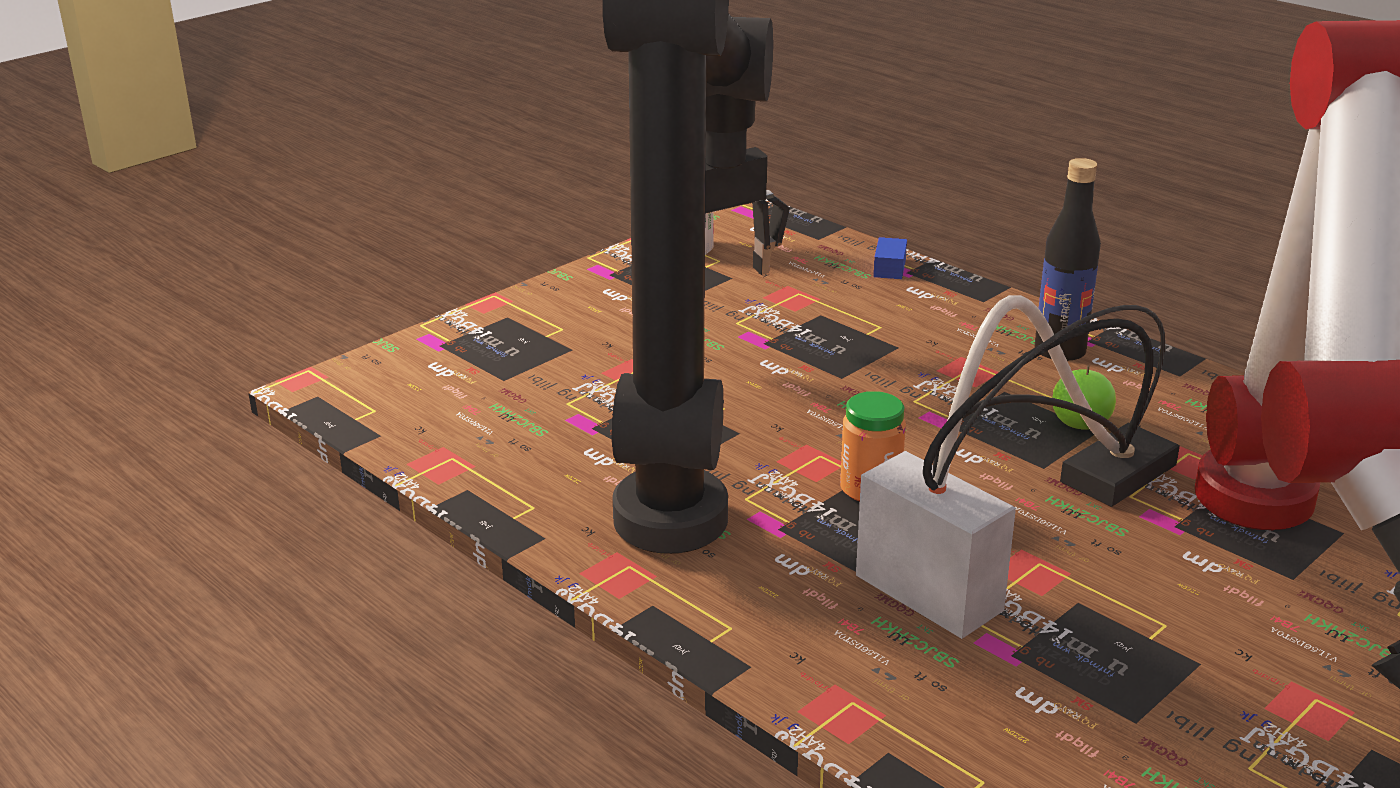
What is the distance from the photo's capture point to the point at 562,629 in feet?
8.719

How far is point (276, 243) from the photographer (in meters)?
4.065

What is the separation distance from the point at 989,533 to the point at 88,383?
8.681 feet

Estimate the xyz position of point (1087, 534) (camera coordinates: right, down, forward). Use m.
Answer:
(0.373, 0.135, 1.488)

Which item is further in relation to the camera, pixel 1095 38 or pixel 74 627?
pixel 1095 38

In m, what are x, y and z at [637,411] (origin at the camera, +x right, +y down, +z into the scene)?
(-0.057, 0.016, 1.415)

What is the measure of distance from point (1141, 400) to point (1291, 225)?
0.233m

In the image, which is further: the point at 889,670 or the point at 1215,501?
the point at 1215,501

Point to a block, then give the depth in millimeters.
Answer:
(890, 258), 1970 millimeters

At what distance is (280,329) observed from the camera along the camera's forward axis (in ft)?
11.935

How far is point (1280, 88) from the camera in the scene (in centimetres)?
508.9

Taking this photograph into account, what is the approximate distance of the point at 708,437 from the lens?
4.616 ft

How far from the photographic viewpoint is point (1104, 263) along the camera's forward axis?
3.925m

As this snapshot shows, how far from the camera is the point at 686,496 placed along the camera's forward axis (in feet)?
4.795

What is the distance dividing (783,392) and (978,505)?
43.9 cm

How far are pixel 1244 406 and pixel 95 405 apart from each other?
261.5cm

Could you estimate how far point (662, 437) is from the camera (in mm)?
1414

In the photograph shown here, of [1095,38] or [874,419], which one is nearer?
[874,419]
